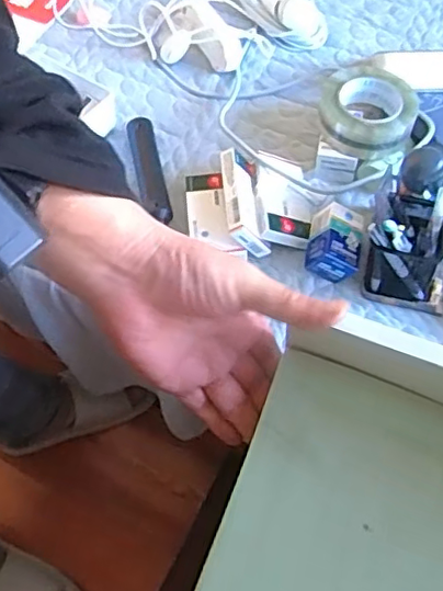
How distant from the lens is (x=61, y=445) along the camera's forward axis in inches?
45.12

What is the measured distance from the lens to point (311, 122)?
2.834 ft

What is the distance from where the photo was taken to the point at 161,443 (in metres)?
1.122

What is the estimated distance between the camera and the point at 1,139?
1.044 feet

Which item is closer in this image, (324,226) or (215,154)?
(324,226)

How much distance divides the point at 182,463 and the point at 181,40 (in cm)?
67.0

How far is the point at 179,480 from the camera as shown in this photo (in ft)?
3.585

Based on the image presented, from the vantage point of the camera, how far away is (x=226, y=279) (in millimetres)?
360

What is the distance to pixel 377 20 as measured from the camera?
3.077 feet

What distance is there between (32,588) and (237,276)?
2.834 ft

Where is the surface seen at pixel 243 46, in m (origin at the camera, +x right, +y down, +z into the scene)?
(0.033, -0.364, 0.908)

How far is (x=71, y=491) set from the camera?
111.3 centimetres

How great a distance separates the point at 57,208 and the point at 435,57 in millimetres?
640

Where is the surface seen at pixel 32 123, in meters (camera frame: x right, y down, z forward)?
(-0.096, -0.088, 0.327)

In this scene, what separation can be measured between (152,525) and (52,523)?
16.4 centimetres

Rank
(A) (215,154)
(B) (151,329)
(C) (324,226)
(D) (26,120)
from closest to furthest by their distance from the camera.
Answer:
1. (D) (26,120)
2. (B) (151,329)
3. (C) (324,226)
4. (A) (215,154)

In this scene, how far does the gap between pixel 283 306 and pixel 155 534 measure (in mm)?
805

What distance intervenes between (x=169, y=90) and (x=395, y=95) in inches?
12.74

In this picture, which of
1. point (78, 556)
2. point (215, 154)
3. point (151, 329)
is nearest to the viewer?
point (151, 329)

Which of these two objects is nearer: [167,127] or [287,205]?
[287,205]

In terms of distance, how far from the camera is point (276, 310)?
35.8 cm

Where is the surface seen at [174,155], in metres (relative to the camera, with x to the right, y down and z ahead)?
(-0.063, -0.190, 0.858)

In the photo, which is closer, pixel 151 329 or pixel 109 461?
pixel 151 329
